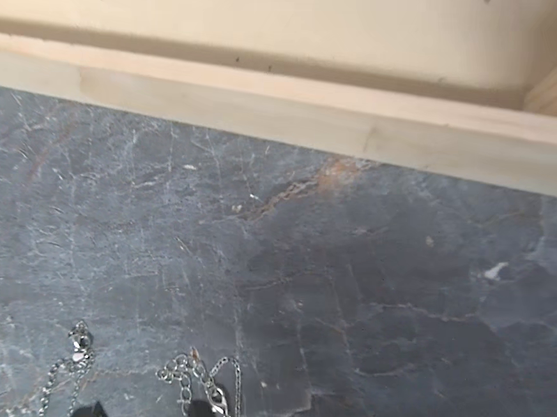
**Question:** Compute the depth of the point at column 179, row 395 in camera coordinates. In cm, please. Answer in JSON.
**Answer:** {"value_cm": 15.3}

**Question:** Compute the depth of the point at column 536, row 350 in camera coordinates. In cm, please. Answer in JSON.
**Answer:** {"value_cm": 16.3}

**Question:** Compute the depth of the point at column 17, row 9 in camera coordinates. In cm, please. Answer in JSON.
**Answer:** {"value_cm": 18.3}

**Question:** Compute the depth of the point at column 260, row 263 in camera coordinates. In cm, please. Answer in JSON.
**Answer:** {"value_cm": 16.4}

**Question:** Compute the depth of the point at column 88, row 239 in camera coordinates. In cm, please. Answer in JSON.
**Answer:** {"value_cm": 16.3}

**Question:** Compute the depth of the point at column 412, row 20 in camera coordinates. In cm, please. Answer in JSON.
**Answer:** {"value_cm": 18.4}

